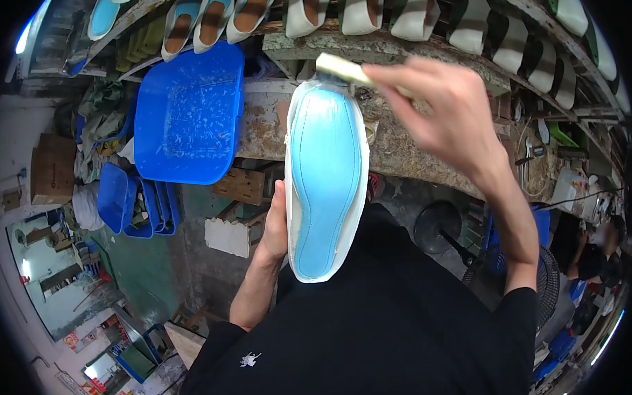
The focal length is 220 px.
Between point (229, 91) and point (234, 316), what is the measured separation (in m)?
0.787

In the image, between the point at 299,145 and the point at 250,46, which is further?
the point at 250,46

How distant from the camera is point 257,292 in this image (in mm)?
343

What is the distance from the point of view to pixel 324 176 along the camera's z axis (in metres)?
0.227

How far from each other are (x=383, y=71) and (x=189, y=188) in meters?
1.931

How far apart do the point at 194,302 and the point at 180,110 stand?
2144 millimetres

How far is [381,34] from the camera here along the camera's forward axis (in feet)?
1.242

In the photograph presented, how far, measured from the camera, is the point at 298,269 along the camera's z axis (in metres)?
0.283

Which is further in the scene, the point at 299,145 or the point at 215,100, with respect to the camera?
the point at 215,100

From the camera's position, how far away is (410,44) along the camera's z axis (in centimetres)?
38.0

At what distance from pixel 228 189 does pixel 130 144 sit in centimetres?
73.3

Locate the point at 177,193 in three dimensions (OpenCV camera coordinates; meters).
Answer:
(-1.262, -0.034, 1.671)

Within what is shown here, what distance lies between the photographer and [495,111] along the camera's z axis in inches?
21.44

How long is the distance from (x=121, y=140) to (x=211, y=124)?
870 mm

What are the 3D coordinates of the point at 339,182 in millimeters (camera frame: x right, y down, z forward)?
(26, -16, 233)

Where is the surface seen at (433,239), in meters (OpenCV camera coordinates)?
(0.856, 0.305, 1.388)

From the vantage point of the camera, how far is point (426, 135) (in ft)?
0.531

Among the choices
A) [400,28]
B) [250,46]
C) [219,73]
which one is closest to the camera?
[400,28]

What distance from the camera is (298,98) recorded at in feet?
0.681

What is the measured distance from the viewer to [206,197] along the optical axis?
5.498ft

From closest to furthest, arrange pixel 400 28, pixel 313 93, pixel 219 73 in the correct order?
pixel 313 93 → pixel 400 28 → pixel 219 73

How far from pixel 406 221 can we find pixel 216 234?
4.214 feet

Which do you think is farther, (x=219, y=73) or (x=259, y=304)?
(x=219, y=73)
